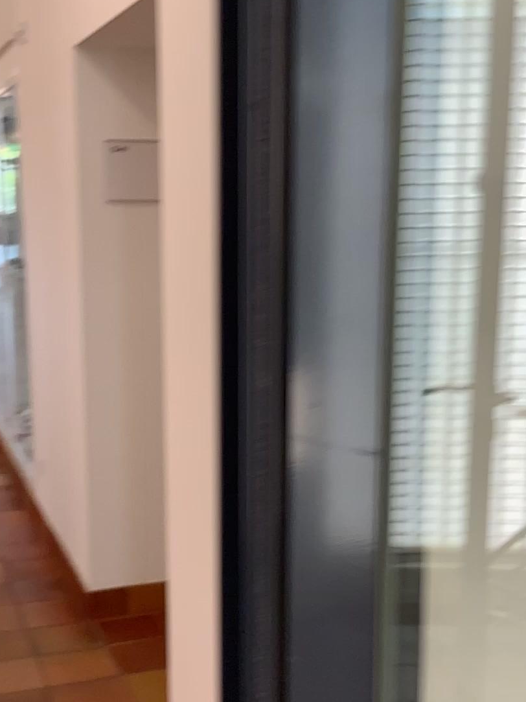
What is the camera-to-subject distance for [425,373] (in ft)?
4.04

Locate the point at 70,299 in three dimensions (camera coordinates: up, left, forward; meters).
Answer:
(0.19, 0.69, 3.74)

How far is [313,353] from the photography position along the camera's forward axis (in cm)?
66

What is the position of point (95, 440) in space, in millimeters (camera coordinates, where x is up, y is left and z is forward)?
(-330, 618, 3798)

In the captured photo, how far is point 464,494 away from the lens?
1.17m

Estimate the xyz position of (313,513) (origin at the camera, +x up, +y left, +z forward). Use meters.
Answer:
(-0.10, -0.03, 0.65)

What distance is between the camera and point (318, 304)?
2.11 feet

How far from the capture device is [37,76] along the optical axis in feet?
12.5

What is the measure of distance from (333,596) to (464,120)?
0.72 metres

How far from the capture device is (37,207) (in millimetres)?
3945

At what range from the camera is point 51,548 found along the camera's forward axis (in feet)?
15.0

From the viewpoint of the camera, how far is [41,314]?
4069mm

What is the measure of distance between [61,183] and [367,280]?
10.6ft

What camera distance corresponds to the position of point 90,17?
296cm
